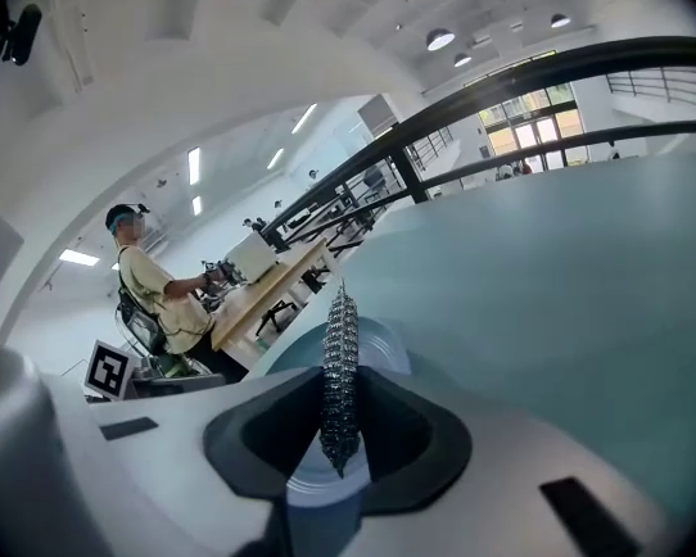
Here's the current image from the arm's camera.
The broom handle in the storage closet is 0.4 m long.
Prompt: From where this photo was taken, how far away is the spot at <501, 136>?
Response: 430.5 centimeters or so.

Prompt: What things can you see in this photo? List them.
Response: Gripper, coiled metallic object, person, table, railing, lights, windows

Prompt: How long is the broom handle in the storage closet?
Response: The broom handle is 0.4 m long.

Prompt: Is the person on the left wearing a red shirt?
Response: No, the shirt is pale cream.

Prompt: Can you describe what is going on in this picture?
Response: A gripper with dark jaws holds a shiny, coiled metallic object above a pale blue-green surface, while a person stands at a wooden table in a bright indoor space.

